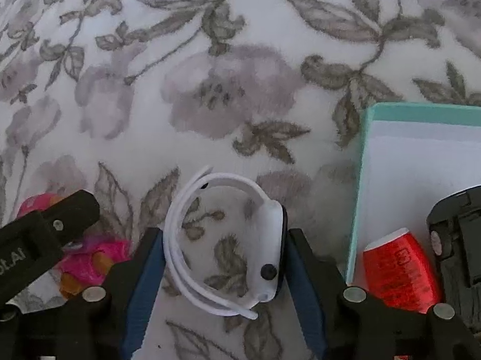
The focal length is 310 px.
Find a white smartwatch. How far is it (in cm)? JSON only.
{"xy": [268, 222], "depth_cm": 11.3}
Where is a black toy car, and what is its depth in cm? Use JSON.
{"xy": [468, 222], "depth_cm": 8.7}
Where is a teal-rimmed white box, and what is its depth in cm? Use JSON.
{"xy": [448, 156], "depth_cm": 11.7}
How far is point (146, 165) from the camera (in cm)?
16.8
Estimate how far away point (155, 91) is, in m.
0.18
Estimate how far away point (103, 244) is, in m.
0.14
